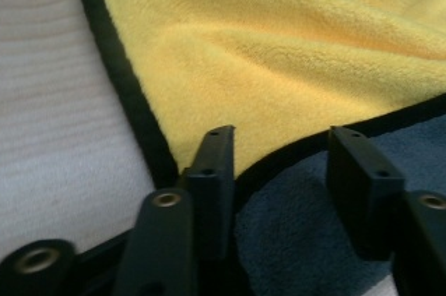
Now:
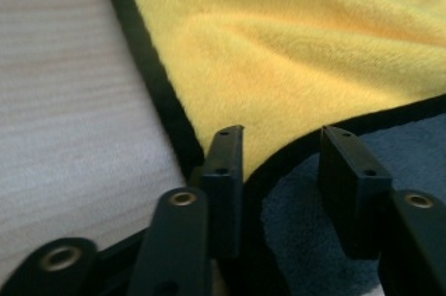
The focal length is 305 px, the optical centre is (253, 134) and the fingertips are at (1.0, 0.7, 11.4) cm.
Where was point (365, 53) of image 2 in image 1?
[344, 63]
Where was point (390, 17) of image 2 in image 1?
[372, 26]
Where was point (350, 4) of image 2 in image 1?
[330, 14]
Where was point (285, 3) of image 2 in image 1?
[264, 13]
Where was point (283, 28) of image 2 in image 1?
[261, 38]
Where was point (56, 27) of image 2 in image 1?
[30, 58]
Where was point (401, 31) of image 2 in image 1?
[383, 40]
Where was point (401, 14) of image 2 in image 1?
[383, 24]
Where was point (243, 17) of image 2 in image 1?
[221, 27]
